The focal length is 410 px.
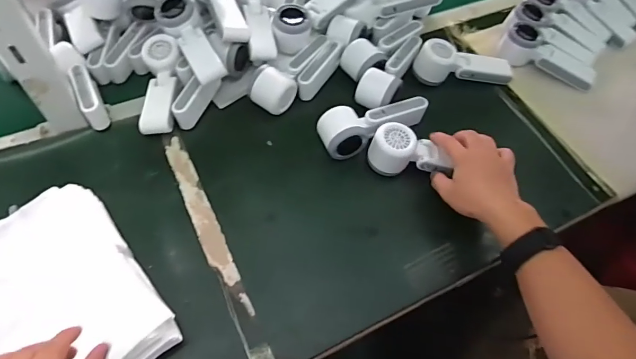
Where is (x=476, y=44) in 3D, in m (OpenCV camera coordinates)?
(0.283, -0.241, 0.734)

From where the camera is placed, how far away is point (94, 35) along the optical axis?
24.08 inches

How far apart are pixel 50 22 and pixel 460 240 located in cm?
70.1

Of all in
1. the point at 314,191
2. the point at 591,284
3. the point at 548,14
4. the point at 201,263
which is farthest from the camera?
the point at 548,14

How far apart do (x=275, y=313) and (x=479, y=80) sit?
48.5 cm

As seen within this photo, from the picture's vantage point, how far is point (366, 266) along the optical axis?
1.674 feet

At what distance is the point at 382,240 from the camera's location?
0.526 m

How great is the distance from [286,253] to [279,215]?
0.165 feet

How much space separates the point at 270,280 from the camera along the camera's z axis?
0.489m

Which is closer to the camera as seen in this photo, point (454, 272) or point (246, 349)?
point (246, 349)

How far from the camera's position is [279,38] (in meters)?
0.624

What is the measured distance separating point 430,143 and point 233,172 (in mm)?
276

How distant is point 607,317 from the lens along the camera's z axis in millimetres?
362

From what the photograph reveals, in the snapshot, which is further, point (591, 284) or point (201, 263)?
point (201, 263)

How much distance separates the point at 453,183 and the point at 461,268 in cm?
10.7

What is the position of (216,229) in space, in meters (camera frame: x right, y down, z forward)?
(-0.127, 0.062, 0.512)

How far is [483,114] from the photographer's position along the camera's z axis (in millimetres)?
693

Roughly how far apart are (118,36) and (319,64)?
321 mm

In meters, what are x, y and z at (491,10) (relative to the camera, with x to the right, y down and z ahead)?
(0.325, -0.315, 0.769)

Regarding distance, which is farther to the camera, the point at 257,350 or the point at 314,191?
the point at 314,191

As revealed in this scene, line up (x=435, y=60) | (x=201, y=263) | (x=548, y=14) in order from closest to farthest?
(x=201, y=263) → (x=435, y=60) → (x=548, y=14)

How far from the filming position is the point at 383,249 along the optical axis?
0.521 meters

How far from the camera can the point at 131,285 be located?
1.426ft
